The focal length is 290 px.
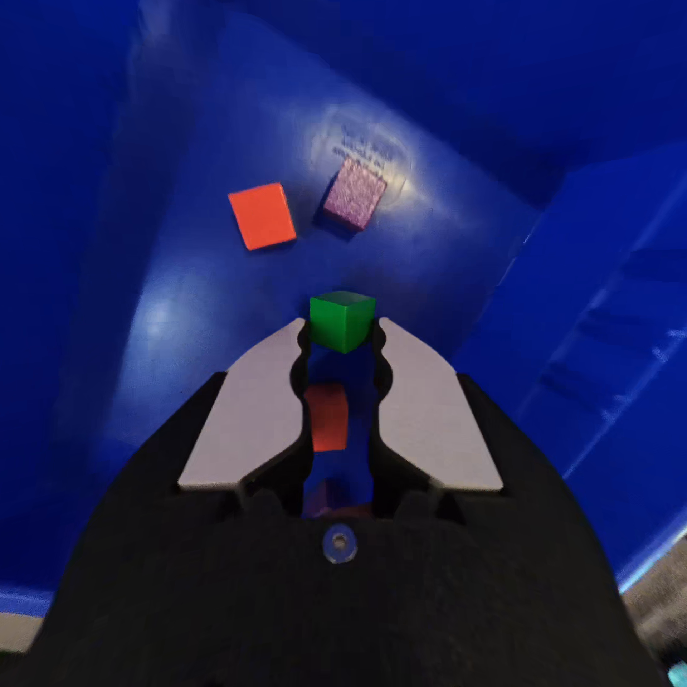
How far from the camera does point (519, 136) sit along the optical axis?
5.09 inches

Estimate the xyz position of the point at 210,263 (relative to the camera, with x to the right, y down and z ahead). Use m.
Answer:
(-0.062, -0.037, 0.134)

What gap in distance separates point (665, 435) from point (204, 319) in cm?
17.6

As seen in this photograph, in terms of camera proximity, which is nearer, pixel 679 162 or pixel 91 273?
pixel 679 162

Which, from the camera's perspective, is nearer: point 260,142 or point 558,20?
point 558,20

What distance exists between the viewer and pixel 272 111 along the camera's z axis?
0.118m

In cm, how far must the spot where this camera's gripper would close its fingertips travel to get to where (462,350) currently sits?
7.2

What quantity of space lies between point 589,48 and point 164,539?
0.540 feet

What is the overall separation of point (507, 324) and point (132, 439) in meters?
0.207

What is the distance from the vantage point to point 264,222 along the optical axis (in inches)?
4.39

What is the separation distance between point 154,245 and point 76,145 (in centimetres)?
3.9

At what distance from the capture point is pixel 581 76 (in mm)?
93

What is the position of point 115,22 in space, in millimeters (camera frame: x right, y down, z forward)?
(-76, -108, 97)

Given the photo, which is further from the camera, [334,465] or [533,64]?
[334,465]

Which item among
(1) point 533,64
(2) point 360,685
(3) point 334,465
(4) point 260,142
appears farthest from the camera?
(3) point 334,465

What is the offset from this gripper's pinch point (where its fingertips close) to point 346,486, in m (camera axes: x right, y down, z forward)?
(0.002, 0.103, 0.044)

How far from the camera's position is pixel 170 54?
0.108 meters

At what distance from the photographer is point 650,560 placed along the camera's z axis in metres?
0.078

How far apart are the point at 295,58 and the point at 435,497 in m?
0.158

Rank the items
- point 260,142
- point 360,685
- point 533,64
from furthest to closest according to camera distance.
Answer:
point 260,142, point 533,64, point 360,685

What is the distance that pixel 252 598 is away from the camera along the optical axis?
4.3 centimetres

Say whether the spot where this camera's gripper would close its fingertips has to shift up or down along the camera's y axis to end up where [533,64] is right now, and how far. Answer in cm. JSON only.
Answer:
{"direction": "up", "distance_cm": 8.3}

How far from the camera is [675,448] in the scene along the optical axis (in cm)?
8.0

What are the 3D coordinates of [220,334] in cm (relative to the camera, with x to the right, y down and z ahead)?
(-6.2, -0.4, 14.5)

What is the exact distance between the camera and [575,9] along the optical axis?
0.255 feet

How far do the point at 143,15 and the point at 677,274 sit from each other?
0.663ft

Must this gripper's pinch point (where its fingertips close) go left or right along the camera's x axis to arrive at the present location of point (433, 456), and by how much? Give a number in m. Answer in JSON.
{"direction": "right", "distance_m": 0.022}
